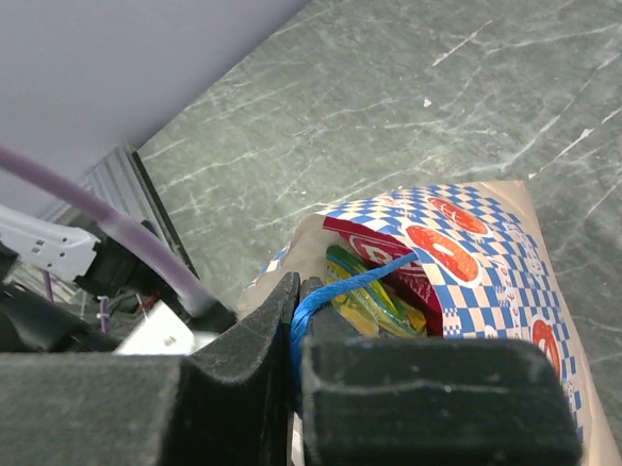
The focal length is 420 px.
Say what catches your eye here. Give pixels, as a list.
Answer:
- red packet [370,250]

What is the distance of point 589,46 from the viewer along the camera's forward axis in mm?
538

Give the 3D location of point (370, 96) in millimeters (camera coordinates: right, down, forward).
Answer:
(91, -211, 641)

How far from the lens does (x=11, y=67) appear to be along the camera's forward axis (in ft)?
2.022

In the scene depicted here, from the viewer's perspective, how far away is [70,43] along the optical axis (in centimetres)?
63.1

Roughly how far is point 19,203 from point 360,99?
0.668 metres

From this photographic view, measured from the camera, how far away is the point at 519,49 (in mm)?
573

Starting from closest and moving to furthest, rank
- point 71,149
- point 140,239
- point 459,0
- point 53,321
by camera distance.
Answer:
1. point 140,239
2. point 53,321
3. point 459,0
4. point 71,149

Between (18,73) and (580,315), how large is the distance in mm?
825

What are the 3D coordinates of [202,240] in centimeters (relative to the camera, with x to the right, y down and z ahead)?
(-17.3, 1.3, 67.5)

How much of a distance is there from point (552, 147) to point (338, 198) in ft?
0.937

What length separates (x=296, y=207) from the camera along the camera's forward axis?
62.8cm

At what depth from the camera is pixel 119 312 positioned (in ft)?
2.180

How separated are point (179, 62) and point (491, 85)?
1.719 ft

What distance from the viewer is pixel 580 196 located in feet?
1.601

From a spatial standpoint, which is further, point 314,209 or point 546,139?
point 314,209

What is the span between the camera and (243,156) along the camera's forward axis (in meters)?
0.696

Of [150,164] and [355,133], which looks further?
[150,164]
